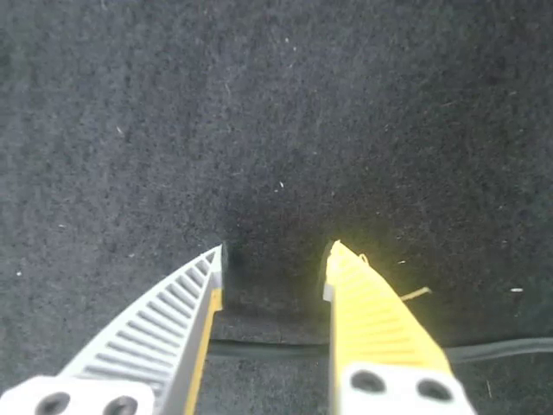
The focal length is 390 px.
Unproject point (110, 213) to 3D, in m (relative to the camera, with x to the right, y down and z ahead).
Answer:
(-0.048, 0.004, 0.120)

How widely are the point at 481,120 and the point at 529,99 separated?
1.5 centimetres

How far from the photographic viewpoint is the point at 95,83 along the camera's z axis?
4.37 inches

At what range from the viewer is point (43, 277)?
4.93 inches

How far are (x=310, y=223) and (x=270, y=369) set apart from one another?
0.052 meters

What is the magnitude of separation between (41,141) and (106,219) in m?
0.029

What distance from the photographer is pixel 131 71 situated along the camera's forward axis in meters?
0.111

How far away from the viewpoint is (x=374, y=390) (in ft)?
0.239

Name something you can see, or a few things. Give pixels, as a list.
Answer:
- black cable (269, 350)

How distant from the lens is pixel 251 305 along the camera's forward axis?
5.08 inches

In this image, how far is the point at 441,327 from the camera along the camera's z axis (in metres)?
0.131

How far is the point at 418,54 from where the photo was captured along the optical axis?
0.111m

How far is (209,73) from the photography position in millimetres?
111

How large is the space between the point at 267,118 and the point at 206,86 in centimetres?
2.0

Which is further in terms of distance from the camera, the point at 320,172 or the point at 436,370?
the point at 320,172

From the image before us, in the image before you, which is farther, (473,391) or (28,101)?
(473,391)

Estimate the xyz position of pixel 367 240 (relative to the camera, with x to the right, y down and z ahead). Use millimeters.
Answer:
(31, 12, 122)
